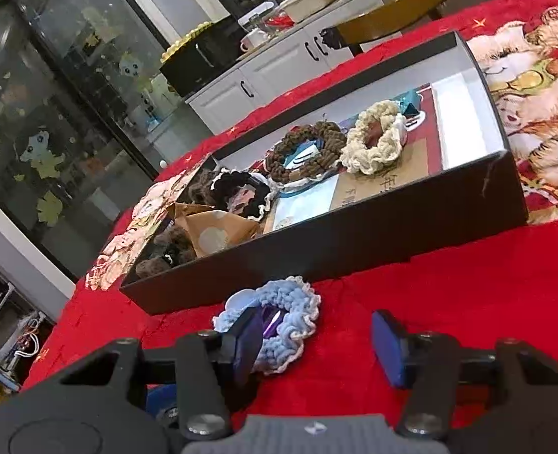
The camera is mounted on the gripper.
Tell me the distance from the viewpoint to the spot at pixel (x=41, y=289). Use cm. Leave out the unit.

138.3

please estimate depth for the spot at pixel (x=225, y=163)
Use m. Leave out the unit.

0.457

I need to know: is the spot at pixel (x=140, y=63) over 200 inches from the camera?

No

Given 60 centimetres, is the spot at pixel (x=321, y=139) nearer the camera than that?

Yes

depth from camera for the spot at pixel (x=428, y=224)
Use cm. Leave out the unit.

16.1

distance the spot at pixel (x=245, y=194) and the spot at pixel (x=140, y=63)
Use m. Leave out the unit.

2.255

